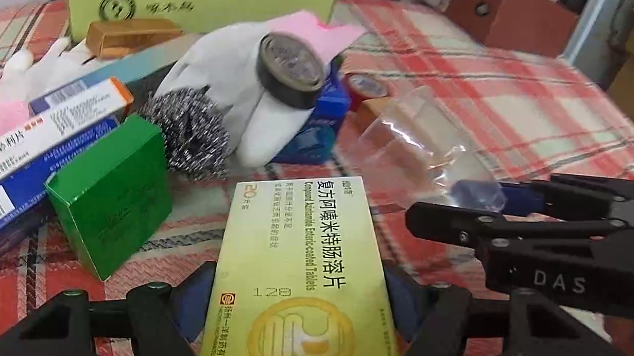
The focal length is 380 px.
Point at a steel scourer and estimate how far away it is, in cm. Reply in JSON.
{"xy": [191, 130], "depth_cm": 18.3}
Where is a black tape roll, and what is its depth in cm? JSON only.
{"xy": [291, 73], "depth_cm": 20.2}
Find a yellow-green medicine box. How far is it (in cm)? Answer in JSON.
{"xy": [304, 264], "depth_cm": 14.3}
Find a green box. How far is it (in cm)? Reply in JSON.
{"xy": [114, 202], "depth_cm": 15.9}
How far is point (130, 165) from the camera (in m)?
0.16
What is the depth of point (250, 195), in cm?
17.5
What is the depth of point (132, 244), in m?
0.18
